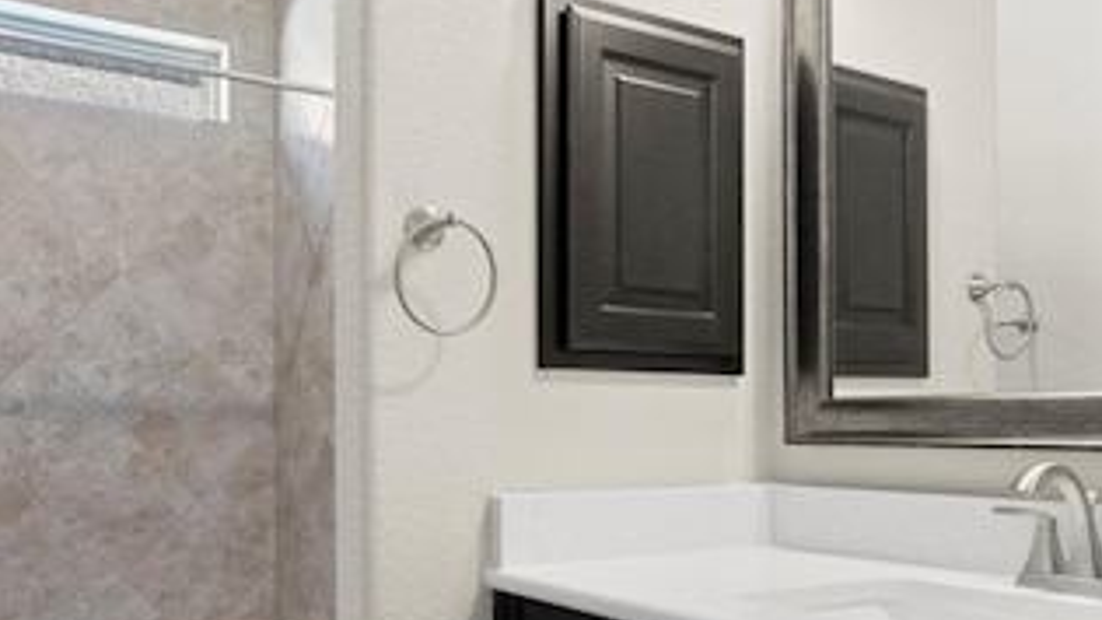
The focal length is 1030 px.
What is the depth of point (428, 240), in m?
1.443
